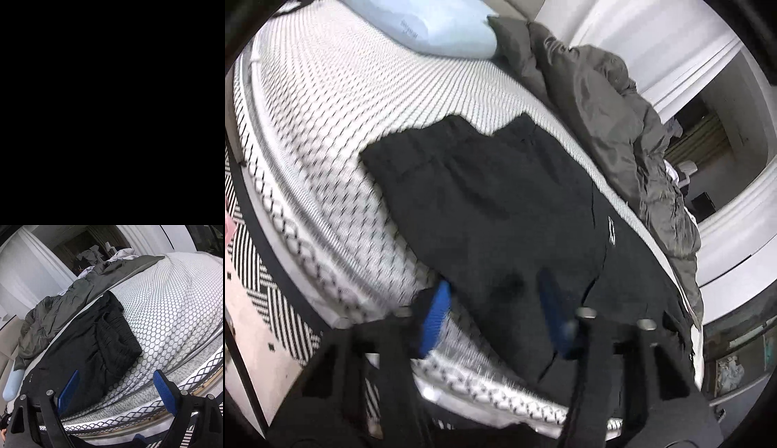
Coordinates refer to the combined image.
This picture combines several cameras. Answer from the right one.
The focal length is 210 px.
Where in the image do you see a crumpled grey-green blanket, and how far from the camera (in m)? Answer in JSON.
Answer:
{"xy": [614, 121], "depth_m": 0.583}

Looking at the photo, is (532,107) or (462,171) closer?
(462,171)

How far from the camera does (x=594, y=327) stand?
6.7cm

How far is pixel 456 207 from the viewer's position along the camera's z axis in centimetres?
16.1

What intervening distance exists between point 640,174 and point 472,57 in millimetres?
680

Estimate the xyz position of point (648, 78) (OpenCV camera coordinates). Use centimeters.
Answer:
(141.6, -130.8, 125.4)

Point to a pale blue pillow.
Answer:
[439,28]

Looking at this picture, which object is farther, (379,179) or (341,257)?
(379,179)

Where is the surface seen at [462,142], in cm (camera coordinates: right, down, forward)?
(-3.4, -7.8, 20.5)

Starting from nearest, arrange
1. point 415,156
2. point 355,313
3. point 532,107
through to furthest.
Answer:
point 355,313
point 415,156
point 532,107

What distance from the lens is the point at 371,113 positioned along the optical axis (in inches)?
6.34

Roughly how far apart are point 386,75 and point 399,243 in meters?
0.229

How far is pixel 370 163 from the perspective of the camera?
0.136 metres

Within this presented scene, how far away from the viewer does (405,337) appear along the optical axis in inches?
2.55

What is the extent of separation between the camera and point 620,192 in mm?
616

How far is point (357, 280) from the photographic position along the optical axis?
101 mm

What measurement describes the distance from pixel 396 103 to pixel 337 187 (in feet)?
0.435

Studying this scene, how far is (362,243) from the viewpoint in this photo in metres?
0.114

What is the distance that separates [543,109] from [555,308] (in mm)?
632
